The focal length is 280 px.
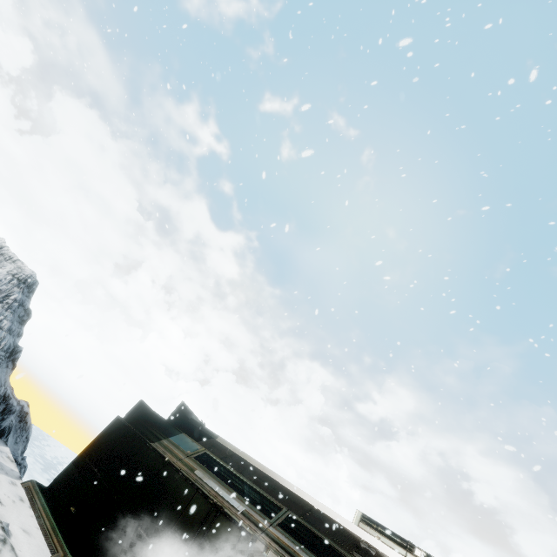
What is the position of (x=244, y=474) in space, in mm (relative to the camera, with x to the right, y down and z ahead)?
(-1204, 6871, 9750)

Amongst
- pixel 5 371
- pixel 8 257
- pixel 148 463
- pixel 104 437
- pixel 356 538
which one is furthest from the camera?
pixel 8 257

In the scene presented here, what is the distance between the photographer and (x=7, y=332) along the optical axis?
1116 cm

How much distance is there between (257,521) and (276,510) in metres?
5.38

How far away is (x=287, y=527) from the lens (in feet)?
35.9

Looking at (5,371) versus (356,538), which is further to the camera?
(5,371)

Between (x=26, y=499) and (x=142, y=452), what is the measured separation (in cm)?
313

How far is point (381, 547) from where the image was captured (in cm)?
786

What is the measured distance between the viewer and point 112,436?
10.1 m

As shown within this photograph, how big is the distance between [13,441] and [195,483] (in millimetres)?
10190

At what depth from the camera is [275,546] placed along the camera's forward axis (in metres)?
6.45

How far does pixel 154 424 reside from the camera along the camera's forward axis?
1095cm

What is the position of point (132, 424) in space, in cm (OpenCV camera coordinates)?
(-560, 560, 1070)

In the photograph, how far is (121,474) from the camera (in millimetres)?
8750

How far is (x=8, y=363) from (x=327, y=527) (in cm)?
1342

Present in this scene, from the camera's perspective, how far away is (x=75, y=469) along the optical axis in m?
9.45

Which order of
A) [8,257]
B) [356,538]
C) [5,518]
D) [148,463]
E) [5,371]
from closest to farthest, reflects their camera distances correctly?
[5,518] → [356,538] → [148,463] → [5,371] → [8,257]

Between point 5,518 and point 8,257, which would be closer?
point 5,518

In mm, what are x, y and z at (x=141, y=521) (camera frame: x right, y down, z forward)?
(-3668, 6510, 7453)

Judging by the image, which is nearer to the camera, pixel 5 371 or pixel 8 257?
pixel 5 371

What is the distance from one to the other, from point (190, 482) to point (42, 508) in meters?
4.31

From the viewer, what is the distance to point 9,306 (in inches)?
448

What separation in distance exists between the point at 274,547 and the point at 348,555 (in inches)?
68.9
